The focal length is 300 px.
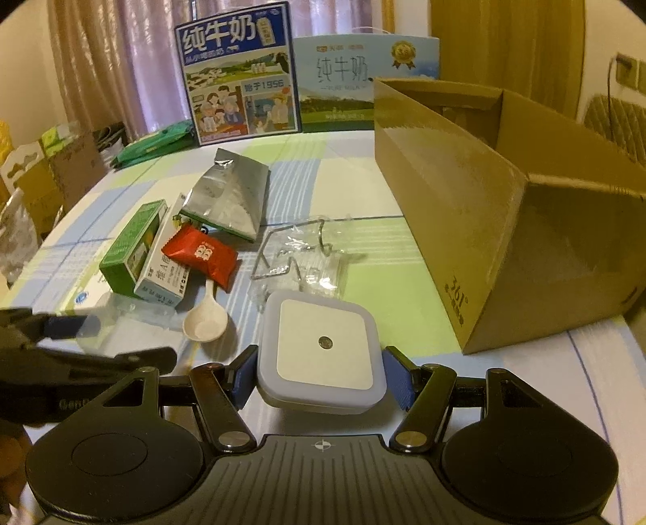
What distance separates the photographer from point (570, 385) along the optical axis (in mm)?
154

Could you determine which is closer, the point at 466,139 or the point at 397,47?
the point at 466,139

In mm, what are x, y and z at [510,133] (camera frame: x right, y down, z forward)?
(286, -221, 354)

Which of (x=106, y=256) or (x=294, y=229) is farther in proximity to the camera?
(x=294, y=229)

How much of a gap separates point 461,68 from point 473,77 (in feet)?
0.13

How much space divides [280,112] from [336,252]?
0.40 metres

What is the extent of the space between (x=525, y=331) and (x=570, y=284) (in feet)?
0.16

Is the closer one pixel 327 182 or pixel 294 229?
pixel 294 229

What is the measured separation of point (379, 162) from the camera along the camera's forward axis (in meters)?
0.40

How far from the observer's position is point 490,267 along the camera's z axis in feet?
0.48

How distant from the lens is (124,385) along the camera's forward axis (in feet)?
0.24

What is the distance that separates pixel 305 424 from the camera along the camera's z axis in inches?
6.43

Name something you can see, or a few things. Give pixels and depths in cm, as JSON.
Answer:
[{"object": "nightlight", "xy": [323, 351], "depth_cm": 12.4}, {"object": "box", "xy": [505, 209], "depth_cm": 12.2}]

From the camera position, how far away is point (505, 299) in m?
0.15

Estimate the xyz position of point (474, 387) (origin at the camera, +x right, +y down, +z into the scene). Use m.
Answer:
(0.047, 0.034, 0.082)

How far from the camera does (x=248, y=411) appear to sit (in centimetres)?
17.1

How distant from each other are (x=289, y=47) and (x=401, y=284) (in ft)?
1.57

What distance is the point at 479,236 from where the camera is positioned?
0.15m
